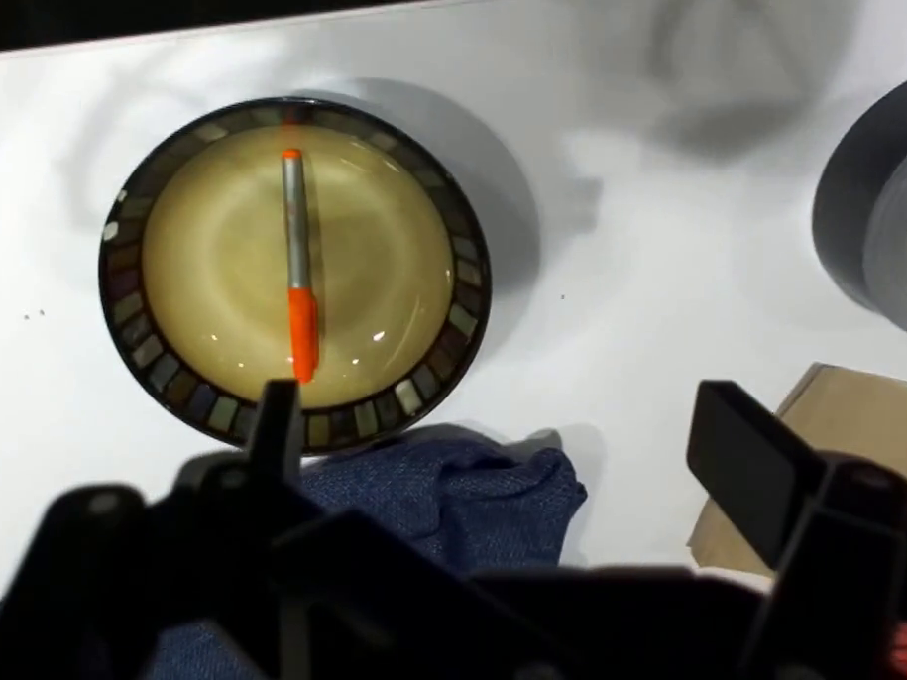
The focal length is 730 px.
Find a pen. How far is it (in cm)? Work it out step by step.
Location: (298, 234)
Endpoints: (296, 148), (306, 382)
Apparent size = √((306 - 296)² + (382 - 148)²) = 234 px
Actual size ≈ 13.8 cm
Depth = focal length · actual size / apparent size = 730 · 13.8 / 234 = 43.1 cm
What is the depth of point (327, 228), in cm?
40.8
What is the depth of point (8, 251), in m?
0.415
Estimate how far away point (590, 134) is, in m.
0.390
